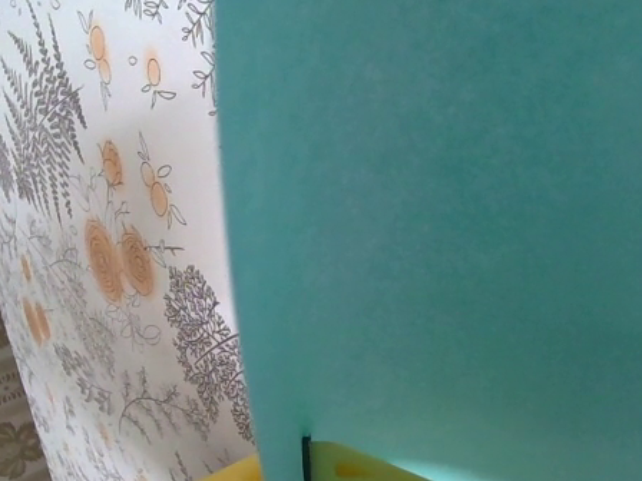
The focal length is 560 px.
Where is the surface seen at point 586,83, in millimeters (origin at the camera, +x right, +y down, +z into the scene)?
(34, -20, 73)

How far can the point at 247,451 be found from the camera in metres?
0.19

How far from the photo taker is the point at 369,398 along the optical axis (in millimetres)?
100

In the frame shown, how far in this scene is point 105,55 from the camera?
19.4 cm

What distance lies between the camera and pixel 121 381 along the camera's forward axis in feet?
0.92

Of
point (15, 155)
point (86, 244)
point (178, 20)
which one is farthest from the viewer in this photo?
point (15, 155)

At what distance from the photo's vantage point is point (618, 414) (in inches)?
3.12

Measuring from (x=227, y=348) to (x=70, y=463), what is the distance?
35.8 centimetres

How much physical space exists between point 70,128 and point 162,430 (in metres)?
0.14

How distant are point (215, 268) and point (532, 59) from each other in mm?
118

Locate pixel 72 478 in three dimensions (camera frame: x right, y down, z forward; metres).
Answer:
(-0.213, 0.205, 0.462)

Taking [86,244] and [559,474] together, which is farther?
[86,244]

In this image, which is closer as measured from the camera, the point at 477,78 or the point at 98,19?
the point at 477,78

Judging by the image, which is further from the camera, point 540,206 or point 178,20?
point 178,20

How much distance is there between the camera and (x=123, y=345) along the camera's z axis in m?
0.26

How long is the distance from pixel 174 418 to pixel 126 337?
0.151 feet

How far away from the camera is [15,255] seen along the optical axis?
16.07 inches

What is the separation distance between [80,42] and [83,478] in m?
0.35

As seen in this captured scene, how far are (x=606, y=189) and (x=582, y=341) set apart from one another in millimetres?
22

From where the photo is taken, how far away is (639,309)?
7.5 cm

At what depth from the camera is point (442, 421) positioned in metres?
0.10

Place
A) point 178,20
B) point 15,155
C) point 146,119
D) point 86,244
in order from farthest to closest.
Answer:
point 15,155
point 86,244
point 146,119
point 178,20

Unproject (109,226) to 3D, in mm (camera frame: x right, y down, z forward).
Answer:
(-90, -6, 234)
